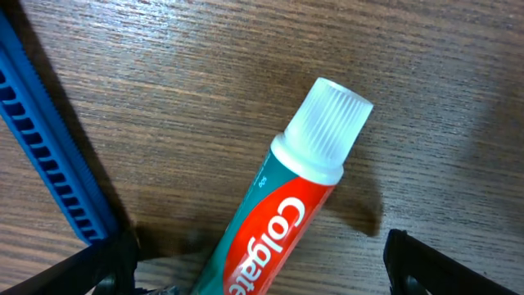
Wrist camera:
[INFO] lateral correction for the toothpaste tube (m; positive means left): -0.010
[INFO] the toothpaste tube distance from viewpoint (m): 0.068
[INFO] Gripper-view vertical move to the toothpaste tube: up
